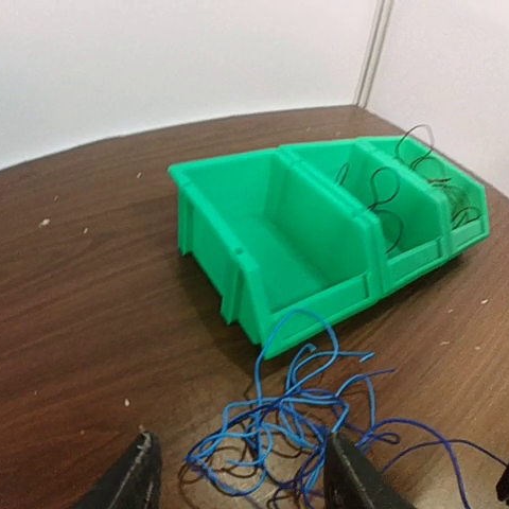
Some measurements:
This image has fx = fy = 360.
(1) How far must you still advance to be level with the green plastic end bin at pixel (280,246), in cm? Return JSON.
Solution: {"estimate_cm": 27.5}
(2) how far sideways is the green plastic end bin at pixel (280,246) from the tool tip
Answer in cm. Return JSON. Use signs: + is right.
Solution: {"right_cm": 3.9}
